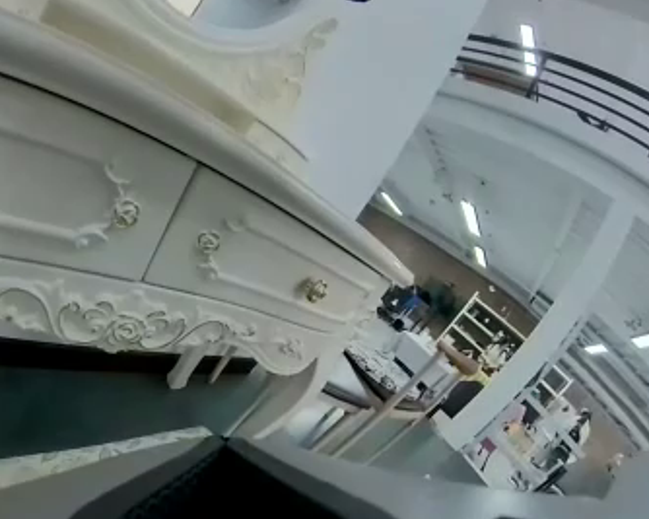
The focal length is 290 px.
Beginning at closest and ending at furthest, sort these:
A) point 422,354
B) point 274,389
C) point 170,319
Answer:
point 170,319 → point 274,389 → point 422,354

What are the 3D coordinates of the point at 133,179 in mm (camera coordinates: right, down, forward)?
(-130, -61, 176)

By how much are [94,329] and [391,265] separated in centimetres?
39.2

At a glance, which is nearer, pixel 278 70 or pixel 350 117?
pixel 278 70

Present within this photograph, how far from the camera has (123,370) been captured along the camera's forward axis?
737 mm

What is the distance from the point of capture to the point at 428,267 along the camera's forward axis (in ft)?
18.660

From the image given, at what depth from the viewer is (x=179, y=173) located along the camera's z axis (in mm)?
203

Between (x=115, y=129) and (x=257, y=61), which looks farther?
(x=257, y=61)

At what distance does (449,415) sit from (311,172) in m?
2.577

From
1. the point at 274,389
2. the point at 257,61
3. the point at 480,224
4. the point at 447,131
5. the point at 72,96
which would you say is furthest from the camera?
the point at 480,224

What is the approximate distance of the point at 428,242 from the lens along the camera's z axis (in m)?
5.746

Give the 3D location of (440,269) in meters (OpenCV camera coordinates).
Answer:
(2.135, 0.153, 5.624)

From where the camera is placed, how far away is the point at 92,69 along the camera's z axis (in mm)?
110

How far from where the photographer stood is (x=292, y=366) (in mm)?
442

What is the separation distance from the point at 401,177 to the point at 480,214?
4.763 ft

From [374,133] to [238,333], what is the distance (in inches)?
33.19

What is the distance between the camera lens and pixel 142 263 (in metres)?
0.215

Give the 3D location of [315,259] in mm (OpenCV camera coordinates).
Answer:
(-10, 0, 349)

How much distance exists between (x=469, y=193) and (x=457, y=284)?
1601 mm

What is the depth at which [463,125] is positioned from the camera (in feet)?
10.133

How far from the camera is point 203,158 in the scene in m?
0.200

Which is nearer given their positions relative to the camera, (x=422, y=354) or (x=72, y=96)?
(x=72, y=96)

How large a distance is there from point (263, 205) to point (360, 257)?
0.544ft
